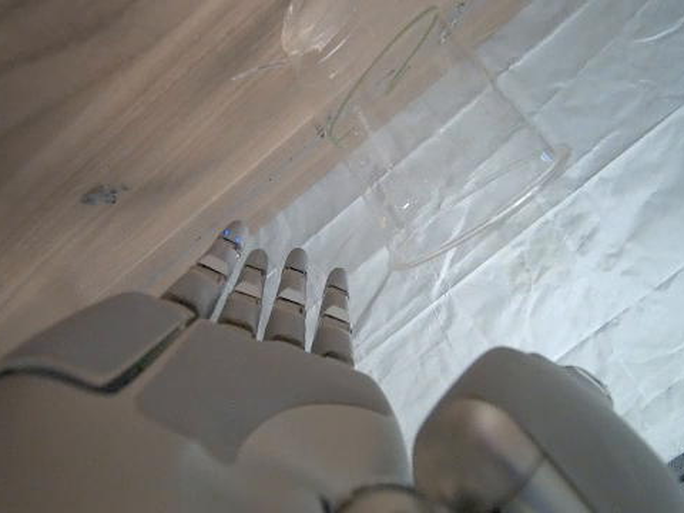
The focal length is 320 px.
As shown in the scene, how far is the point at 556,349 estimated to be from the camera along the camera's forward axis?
67.6 cm

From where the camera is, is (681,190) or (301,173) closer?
(301,173)

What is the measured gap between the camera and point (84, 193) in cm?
14.4

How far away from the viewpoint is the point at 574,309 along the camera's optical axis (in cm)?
67.3

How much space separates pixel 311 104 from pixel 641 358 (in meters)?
0.80

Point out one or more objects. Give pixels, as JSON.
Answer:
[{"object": "empty cup", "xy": [446, 150]}]

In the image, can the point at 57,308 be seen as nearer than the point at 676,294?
Yes

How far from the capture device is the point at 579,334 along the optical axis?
0.68 meters

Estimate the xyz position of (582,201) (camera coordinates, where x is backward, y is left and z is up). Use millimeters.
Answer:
(-661, -452, 95)

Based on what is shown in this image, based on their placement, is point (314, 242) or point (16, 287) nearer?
point (16, 287)

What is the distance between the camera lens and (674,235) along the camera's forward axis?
67.6 cm

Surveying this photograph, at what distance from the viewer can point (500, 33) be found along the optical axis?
641 mm

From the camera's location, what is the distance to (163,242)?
286 millimetres

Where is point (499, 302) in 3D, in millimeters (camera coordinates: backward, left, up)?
(-663, -307, -86)

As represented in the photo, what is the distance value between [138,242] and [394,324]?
509 millimetres

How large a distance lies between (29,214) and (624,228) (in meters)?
0.86

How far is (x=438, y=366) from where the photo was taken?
2.179 ft

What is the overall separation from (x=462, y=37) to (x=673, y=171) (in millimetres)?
506
